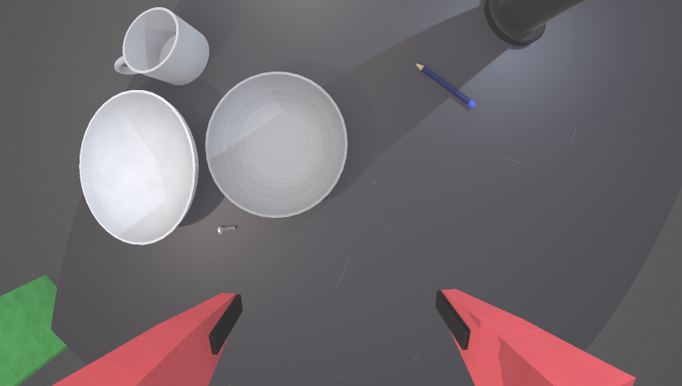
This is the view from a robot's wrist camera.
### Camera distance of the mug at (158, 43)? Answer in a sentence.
Relative to the camera, the mug at (158, 43) sits at a depth of 36.0 cm.

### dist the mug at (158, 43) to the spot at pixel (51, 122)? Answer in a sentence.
From the mug at (158, 43) to the spot at pixel (51, 122) it is 142.8 cm.

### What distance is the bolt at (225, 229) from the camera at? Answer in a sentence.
The bolt at (225, 229) is at a depth of 40.4 cm.

